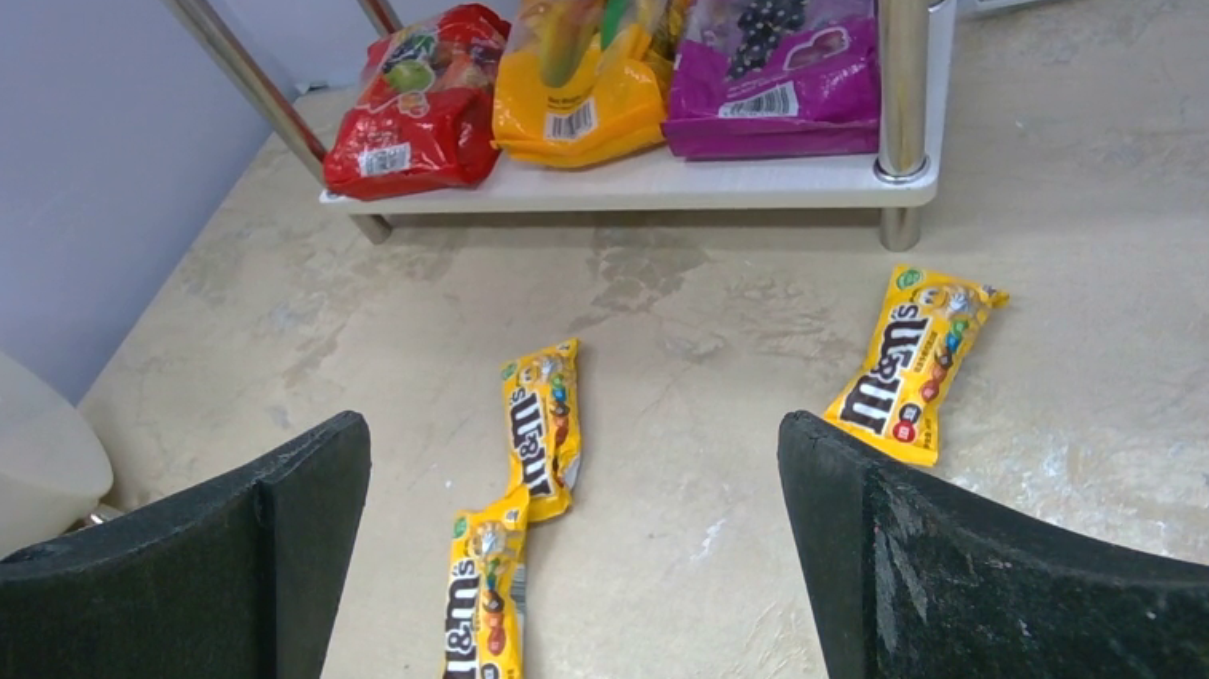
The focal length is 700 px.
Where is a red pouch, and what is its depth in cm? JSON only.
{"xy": [416, 135], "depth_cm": 52.8}
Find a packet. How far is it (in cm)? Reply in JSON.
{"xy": [938, 307], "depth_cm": 38.7}
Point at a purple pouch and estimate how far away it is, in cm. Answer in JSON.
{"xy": [773, 96], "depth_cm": 41.6}
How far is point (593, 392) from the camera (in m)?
0.48
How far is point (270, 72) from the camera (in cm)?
91.7
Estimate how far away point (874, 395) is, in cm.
38.4
